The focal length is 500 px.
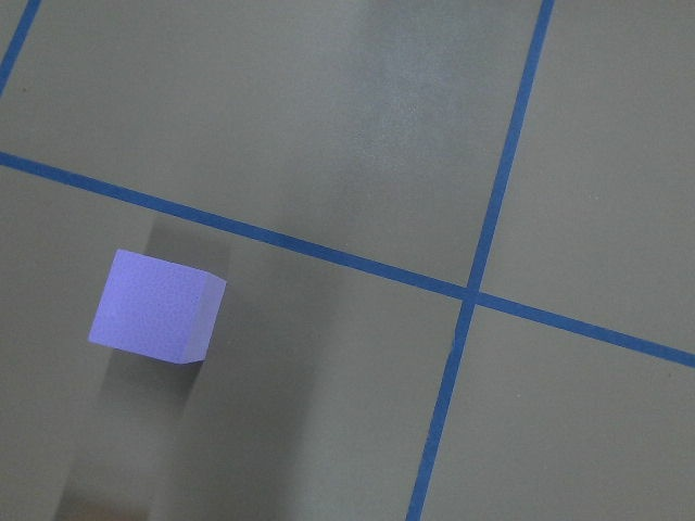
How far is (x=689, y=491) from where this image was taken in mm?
377

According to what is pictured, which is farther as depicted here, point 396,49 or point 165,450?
point 396,49

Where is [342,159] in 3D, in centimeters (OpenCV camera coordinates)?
(-0.4, -7.9, 39.9)

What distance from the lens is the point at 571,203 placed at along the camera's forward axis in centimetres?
40.3

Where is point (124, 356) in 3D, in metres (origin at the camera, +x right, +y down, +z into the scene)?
(-0.165, 0.073, 0.371)

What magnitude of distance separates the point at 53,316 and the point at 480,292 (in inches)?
12.72

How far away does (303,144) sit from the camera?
399mm

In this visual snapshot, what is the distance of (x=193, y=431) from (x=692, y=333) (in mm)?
391

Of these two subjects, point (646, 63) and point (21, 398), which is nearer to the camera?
point (21, 398)

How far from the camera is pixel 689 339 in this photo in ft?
1.29

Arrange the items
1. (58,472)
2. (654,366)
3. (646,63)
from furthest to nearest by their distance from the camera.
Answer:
(646,63) > (654,366) > (58,472)

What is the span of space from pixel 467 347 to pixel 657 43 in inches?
12.12

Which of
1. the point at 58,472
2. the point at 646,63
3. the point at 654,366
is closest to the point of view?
the point at 58,472

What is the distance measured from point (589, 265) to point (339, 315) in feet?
0.66

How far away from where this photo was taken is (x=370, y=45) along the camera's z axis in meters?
0.41

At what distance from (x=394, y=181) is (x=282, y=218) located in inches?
3.67

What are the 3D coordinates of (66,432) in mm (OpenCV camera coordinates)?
(-203, 126, 362)

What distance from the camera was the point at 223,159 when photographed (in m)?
0.39

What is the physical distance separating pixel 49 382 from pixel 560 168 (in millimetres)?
426

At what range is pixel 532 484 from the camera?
0.37 m

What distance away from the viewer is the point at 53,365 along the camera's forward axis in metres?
0.37

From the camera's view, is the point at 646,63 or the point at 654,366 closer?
the point at 654,366

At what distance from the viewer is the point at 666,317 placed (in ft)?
1.29
